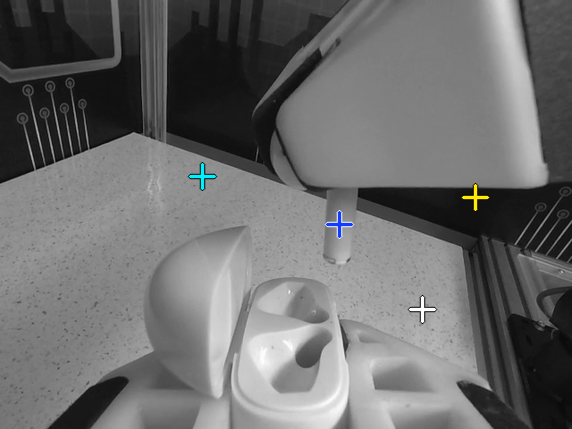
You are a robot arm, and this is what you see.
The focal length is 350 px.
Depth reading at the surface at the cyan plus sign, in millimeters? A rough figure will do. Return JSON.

{"value_mm": 653}

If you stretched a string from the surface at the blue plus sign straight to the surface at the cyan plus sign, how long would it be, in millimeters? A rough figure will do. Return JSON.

{"value_mm": 609}

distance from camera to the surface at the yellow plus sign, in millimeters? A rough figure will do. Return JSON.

{"value_mm": 633}

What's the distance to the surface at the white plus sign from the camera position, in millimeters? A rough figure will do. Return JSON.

{"value_mm": 463}

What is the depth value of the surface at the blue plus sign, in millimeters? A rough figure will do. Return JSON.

{"value_mm": 73}

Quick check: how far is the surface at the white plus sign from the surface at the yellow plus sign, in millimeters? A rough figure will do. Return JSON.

{"value_mm": 285}

